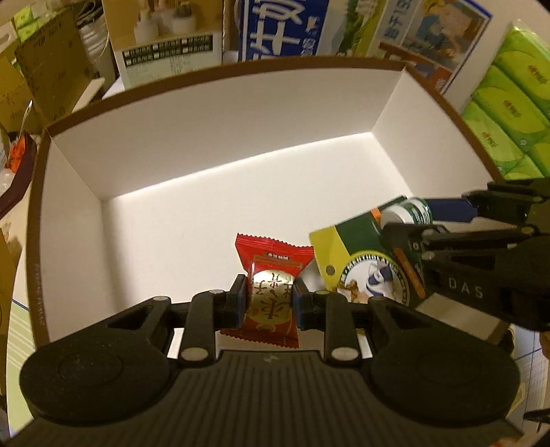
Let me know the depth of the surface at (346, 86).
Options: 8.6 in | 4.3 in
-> 8.6 in
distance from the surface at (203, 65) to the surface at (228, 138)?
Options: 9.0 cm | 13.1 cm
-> 13.1 cm
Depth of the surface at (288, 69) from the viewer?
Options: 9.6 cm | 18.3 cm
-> 18.3 cm
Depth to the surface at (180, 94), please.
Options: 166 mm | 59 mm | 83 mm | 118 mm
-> 166 mm
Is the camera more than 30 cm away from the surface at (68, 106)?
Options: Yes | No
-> Yes
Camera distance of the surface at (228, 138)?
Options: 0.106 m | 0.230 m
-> 0.230 m
